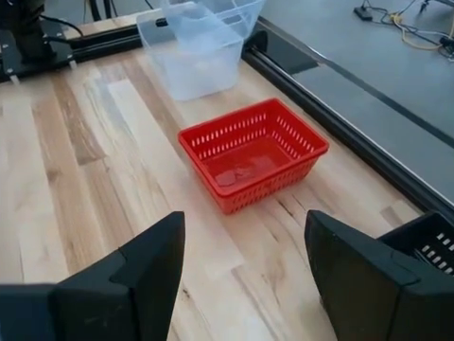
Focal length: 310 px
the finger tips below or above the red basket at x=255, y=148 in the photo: below
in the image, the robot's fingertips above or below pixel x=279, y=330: above
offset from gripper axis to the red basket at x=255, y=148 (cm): right by 4 / down by 7
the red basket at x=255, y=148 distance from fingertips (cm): 34
